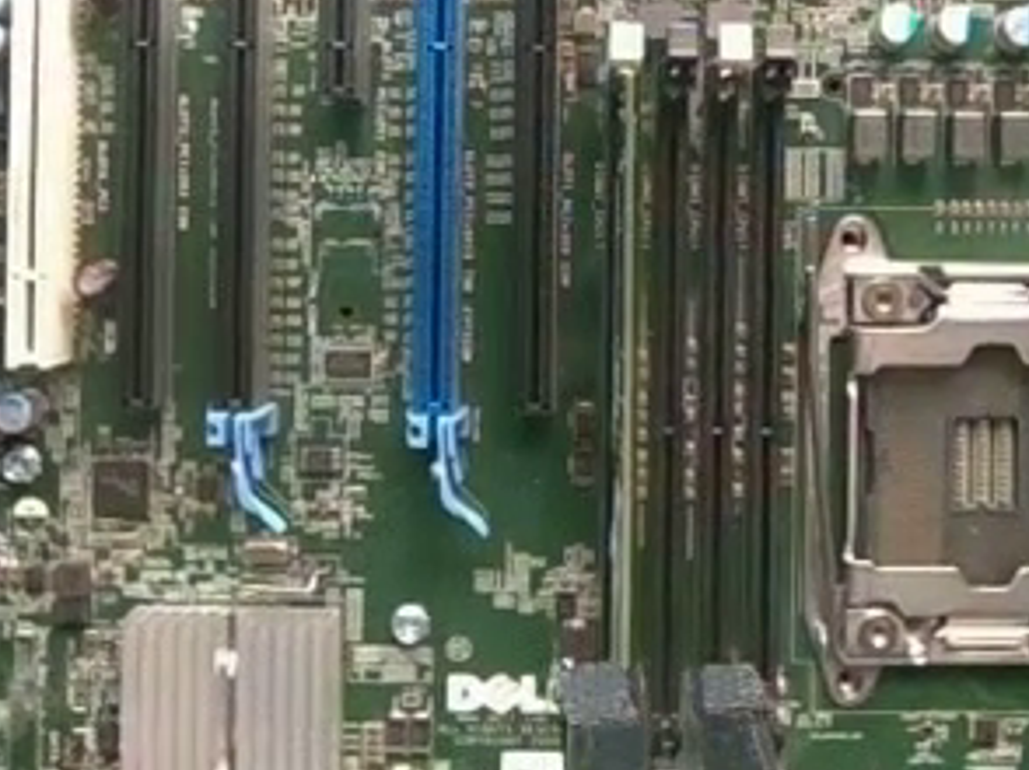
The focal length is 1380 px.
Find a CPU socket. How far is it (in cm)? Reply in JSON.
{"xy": [988, 498], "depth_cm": 29.4}
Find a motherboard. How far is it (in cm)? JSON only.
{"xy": [505, 239], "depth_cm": 29.5}
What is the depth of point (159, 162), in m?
0.29
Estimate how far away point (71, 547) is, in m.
0.29
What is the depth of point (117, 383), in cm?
29.4
